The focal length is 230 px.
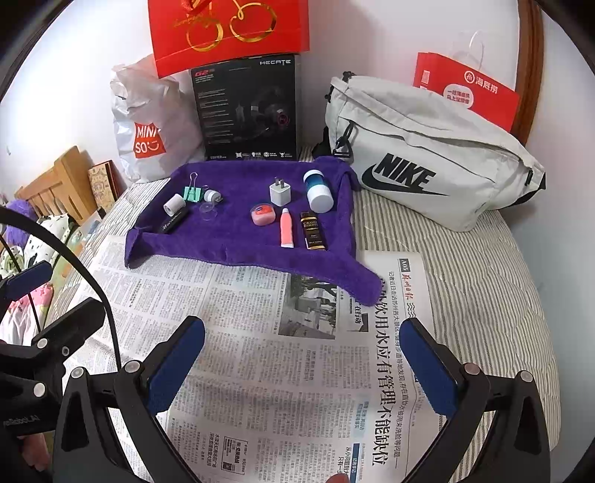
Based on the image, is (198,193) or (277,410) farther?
(198,193)

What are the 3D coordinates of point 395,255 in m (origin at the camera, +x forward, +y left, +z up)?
(0.286, -0.124, -0.003)

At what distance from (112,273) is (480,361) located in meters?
0.54

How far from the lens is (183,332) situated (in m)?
0.09

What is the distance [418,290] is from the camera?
249 mm

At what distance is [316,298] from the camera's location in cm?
25.7

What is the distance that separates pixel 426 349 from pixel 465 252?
1.003 ft

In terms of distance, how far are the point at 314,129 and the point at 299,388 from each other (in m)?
0.52

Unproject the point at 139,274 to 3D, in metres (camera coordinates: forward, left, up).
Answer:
(0.280, 0.244, -0.032)

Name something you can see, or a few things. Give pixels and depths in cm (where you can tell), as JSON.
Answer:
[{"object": "towel", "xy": [238, 238]}, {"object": "black box", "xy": [247, 112], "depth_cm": 37.9}, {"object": "Nike bag", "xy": [428, 164], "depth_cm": 28.1}, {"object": "newspaper", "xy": [260, 353], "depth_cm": 21.5}]

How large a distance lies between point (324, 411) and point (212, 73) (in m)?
0.54

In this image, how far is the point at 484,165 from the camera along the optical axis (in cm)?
23.7

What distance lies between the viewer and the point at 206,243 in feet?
0.88

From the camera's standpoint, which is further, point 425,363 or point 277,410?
point 277,410

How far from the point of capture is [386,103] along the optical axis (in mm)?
290

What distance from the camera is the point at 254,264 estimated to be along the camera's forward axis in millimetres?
281

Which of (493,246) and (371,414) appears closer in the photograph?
(371,414)

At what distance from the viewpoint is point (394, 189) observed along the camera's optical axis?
341mm
